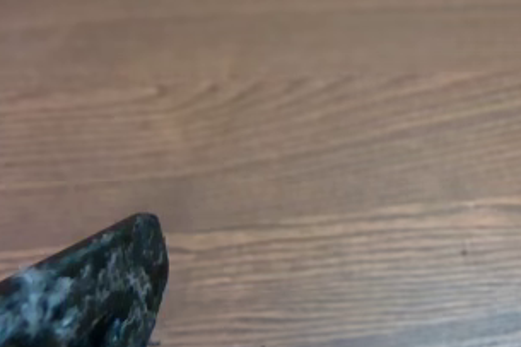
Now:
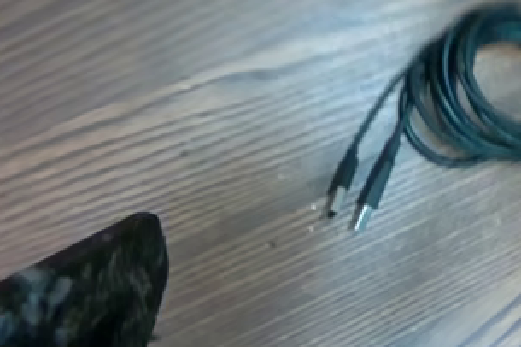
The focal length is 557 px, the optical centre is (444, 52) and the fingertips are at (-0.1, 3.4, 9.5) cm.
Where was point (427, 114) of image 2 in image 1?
out of view
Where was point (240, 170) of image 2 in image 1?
[507, 277]
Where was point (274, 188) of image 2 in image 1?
out of view
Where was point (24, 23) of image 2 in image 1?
[368, 142]
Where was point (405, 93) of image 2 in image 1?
out of view
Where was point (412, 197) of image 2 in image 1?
out of view
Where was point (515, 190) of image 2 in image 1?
out of view
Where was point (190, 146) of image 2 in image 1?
[469, 248]
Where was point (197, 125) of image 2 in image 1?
[476, 234]
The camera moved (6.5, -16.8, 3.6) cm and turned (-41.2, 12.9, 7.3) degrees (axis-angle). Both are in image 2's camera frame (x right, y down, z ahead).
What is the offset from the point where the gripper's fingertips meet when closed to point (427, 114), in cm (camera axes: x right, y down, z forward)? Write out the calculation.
Same point in image 1: out of view, so can't triangulate
Depth ≈ 30.0 cm
Right of the camera = (x − centre x) × depth / focal length = (427 − 444) × 30.0 / 557 = -0.9 cm
Down from the camera = (y − centre y) × depth / focal length = (114 − 52) × 30.0 / 557 = 3.3 cm
From the fingertips = (right, down, depth) − fingertips = (-0.9, 3.3, 30.0) − (-0.1, 3.4, 9.5) = (-0.8, -0.1, 20.5) cm
If I closed now, would that point be between the fingertips? no
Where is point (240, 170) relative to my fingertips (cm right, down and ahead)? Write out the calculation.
Same point in image 1: (507, 277)
Lens distortion: small
Corrected for the turn = (507, 277) rotated by (41.2, -12.9, -7.3) degrees = (377, -144)
Disparity in y = -144 − 170 = -314 px
Pixels from centre = -144 − 52 = -196 px
Depth = (focal length × move down − pixels from centre × move ahead) / disparity = (557 × (-16.8) − (-196) × 3.6) / (-314) = (-9357.6 − (-705.6)) / (-314) = -8652 / (-314) = 27.6 cm
Right of the camera = (x − centre x) × depth / focal length = (240 − 444) × 27.6 / 557 = -10.1 cm
Down from the camera = (y − centre y) × depth / focal length = (170 − 52) × 27.6 / 557 = 5.8 cm
From the fingertips = (right, down, depth) − fingertips = (-10.1, 5.8, 27.6) − (-0.1, 3.4, 9.5) = (-10.0, 2.4, 18.1) cm
If I closed now, would that point be between the fingertips? no
